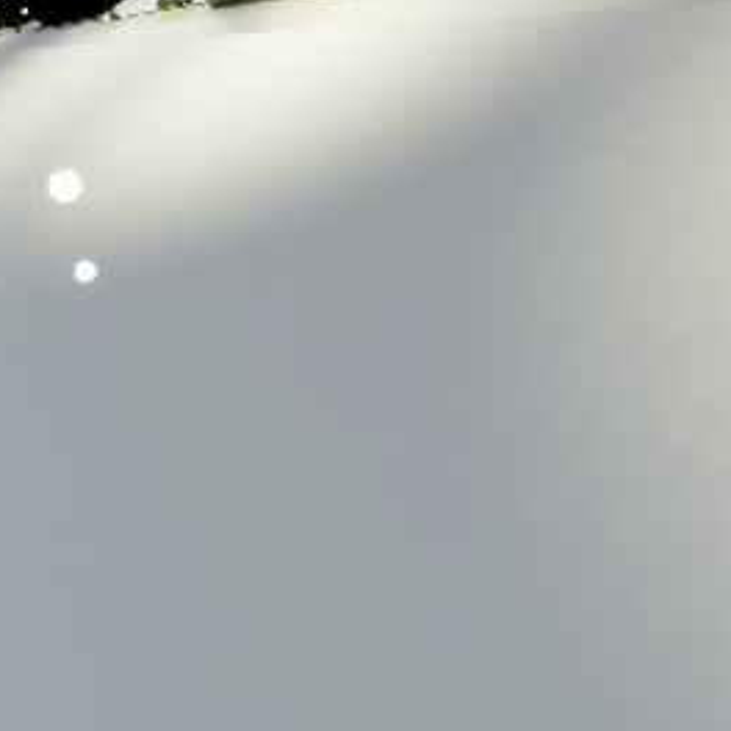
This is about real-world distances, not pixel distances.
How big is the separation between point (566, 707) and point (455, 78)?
4122 mm

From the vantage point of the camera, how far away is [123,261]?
6002 millimetres

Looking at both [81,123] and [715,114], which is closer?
[715,114]

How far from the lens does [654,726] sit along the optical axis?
7.62ft

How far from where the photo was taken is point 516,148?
4.58m

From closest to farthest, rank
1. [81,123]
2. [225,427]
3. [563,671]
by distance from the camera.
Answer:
[563,671] → [225,427] → [81,123]

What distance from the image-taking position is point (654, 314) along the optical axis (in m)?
3.30

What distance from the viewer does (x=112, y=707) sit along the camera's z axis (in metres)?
3.07

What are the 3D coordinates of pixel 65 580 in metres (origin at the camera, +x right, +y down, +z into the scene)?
(-1.27, 0.89, 3.68)

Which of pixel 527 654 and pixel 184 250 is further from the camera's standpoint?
pixel 184 250

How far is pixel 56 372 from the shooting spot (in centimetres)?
520

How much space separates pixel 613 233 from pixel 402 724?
2.07 m

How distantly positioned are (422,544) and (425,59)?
4.10 m

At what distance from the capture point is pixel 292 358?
411 centimetres

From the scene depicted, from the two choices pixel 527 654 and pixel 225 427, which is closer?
pixel 527 654

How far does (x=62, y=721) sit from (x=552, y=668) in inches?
66.8

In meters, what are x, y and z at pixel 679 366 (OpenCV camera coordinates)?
(0.97, -0.02, 3.08)

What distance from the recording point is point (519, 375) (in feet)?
11.1

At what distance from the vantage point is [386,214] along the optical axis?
15.4 feet

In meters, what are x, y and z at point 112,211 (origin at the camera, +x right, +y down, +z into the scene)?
(-2.08, -1.26, 6.93)

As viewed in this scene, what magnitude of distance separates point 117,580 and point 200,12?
416 inches

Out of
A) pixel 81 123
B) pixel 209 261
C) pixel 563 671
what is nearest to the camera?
pixel 563 671

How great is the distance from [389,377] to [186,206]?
3.10 m
